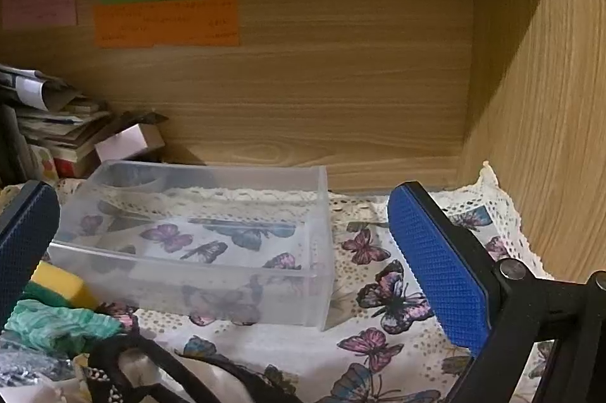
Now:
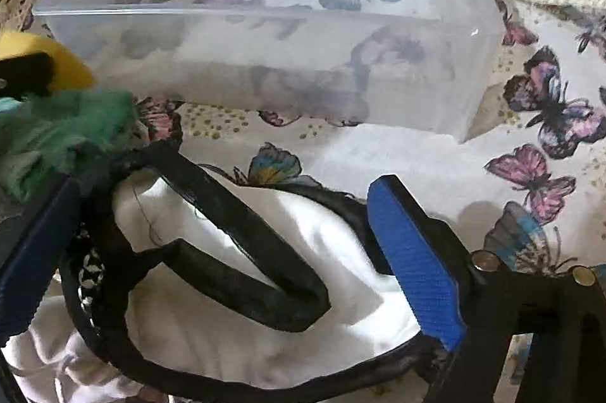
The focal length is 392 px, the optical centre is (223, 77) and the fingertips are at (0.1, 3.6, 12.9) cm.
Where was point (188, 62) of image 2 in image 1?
[139, 280]
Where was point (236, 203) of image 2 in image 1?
[183, 368]
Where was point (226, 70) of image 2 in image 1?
[166, 288]
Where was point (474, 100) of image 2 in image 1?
[326, 308]
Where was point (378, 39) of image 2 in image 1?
[270, 266]
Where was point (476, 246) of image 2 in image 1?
[326, 390]
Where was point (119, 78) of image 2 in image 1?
[91, 285]
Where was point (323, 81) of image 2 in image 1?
[231, 297]
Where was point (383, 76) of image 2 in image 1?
[271, 292]
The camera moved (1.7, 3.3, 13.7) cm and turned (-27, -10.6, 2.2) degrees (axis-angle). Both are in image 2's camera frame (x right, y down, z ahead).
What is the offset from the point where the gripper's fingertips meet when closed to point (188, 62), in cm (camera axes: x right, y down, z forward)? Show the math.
Same point in image 1: (139, 280)
Lens distortion: too large to triangulate
Depth: about 21.4 cm
Right of the camera = (x - centre x) * depth / focal length = (188 - 223) * 21.4 / 392 = -1.9 cm
Down from the camera = (y - centre y) * depth / focal length = (62 - 77) * 21.4 / 392 = -0.8 cm
Offset = (right, down, depth) - fingertips = (-1.9, -0.8, 21.4) - (0.1, 3.6, 12.9) = (-2.0, -4.4, 8.5) cm
Between the fingers? no
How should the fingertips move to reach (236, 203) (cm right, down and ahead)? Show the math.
Same point in image 1: (183, 368)
Lens distortion: too large to triangulate
Depth: about 10.9 cm
Right of the camera = (x - centre x) * depth / focal length = (236 - 223) * 10.9 / 392 = 0.4 cm
Down from the camera = (y - centre y) * depth / focal length = (203 - 77) * 10.9 / 392 = 3.5 cm
Offset = (right, down, depth) - fingertips = (0.4, 3.5, 10.9) - (0.1, 3.6, 12.9) = (0.3, -0.1, -2.0) cm
Between the fingers? yes
